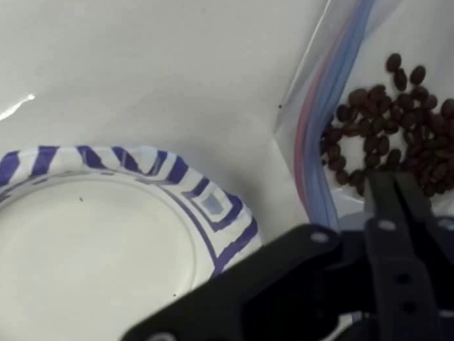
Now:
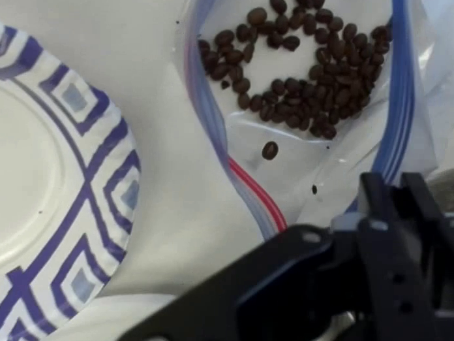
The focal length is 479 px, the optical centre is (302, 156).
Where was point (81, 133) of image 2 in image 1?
[214, 230]
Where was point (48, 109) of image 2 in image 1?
[188, 210]
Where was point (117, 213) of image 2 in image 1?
hidden
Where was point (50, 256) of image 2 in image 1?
hidden
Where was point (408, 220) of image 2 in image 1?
on the gripper
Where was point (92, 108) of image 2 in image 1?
[227, 213]
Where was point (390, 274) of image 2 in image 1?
on the gripper
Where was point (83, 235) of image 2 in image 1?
hidden
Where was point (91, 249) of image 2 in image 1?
hidden
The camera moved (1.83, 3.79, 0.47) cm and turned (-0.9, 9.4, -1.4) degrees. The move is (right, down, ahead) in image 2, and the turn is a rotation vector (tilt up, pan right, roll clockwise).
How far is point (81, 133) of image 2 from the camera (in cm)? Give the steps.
In image 1: (214, 230)
Lens distortion: small
Without the rotation = (214, 230) rotated by (0.9, -9.4, 1.4) degrees = (128, 222)
Parallax in y = 222 - 133 = 89 px
Pixels from centre = 222 - 156 = 66 px
Depth = (focal length * move down - pixels from centre * move ahead) / parallax = (479 * 3.79 - 66 * 0.47) / 89 = (1815.41 - 31.02) / 89 = 1784.39 / 89 = 20.0 cm
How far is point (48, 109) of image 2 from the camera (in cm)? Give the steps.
In image 1: (188, 210)
Lens distortion: small
Without the rotation = (188, 210) rotated by (0.9, -9.4, 1.4) degrees = (100, 201)
Parallax in y = 201 - 109 = 92 px
Pixels from centre = 201 - 156 = 45 px
Depth = (focal length * move down - pixels from centre * move ahead) / parallax = (479 * 3.79 - 45 * 0.47) / 92 = (1815.41 - 21.15) / 92 = 1794.26 / 92 = 19.5 cm
